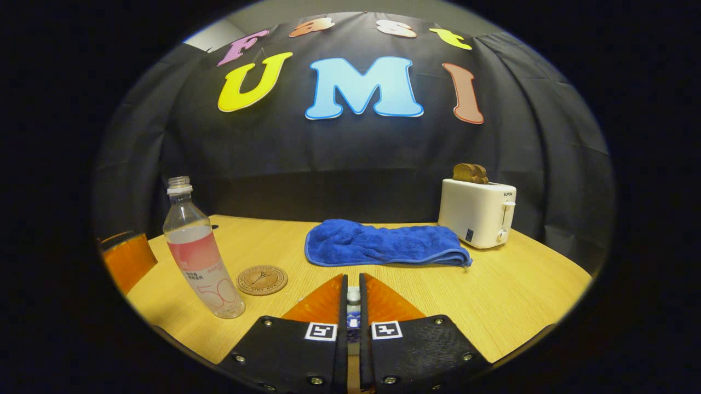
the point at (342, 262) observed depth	11.3 inches
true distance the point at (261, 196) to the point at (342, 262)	15.1 inches
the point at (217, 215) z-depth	21.6 inches
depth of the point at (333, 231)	13.8 inches
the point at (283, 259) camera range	11.6 inches
